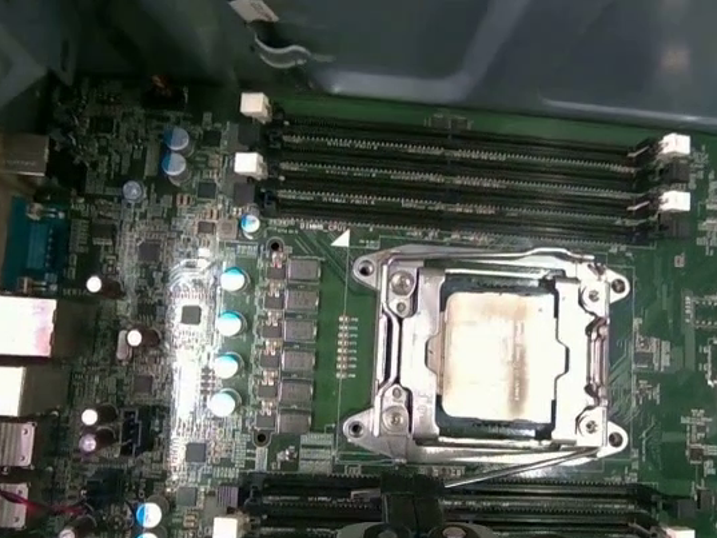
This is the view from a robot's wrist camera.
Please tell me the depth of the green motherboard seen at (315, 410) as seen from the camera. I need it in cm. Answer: 18.3 centimetres
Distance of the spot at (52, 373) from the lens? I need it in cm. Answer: 16.7 centimetres
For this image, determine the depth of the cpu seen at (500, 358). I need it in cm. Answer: 18.1 centimetres
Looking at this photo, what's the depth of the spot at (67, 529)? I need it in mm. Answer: 162 millimetres
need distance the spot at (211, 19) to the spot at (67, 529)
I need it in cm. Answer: 16.1 centimetres
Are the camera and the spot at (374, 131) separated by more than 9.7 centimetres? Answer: yep
